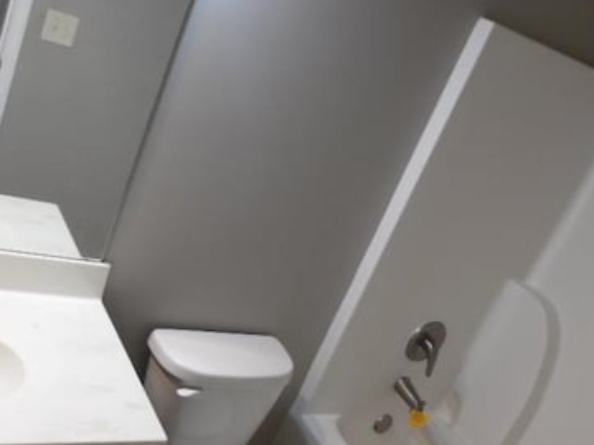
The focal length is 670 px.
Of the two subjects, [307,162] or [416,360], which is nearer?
[307,162]

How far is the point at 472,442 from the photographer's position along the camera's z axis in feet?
7.61

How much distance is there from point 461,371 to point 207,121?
135 centimetres

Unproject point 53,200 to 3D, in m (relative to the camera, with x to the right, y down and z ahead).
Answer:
(-0.56, -0.05, 1.53)

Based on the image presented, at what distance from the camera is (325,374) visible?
6.74 feet

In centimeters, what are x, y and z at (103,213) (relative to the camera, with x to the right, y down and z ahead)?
(-46, -2, 159)

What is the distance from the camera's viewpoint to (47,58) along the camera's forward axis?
1424mm

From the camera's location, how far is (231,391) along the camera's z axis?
1707 millimetres

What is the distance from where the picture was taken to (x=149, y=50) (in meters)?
1.48

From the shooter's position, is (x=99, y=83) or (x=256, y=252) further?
(x=256, y=252)

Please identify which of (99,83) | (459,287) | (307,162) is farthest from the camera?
(459,287)

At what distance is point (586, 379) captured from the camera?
216 centimetres

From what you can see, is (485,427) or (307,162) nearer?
(307,162)

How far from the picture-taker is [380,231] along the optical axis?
1.95m

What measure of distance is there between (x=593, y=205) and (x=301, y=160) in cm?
106

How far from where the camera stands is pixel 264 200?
1767 mm

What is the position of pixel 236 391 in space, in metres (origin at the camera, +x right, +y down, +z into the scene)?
(-0.16, 0.44, 1.72)

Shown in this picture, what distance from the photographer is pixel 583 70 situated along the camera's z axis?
199cm

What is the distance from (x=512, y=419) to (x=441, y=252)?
25.8 inches

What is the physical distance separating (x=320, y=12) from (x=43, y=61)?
2.12ft

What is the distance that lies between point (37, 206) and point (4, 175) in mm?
101

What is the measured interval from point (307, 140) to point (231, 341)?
580 millimetres

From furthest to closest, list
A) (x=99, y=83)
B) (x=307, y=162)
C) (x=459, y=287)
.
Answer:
(x=459, y=287), (x=307, y=162), (x=99, y=83)
